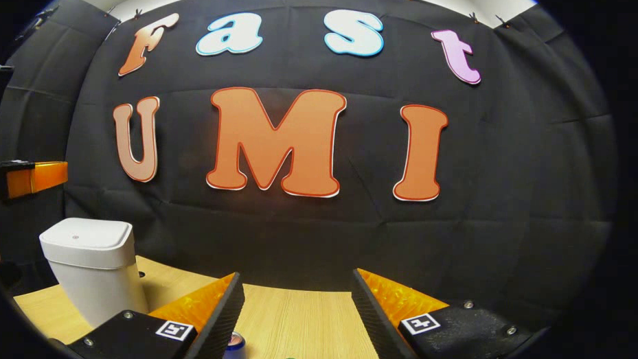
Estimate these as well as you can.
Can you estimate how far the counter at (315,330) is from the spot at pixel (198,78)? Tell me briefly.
Around 86.2 centimeters, point to point.

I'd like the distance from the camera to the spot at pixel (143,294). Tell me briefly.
Around 31.8 centimeters.

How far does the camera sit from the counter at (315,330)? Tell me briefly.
42.2 centimeters from the camera.

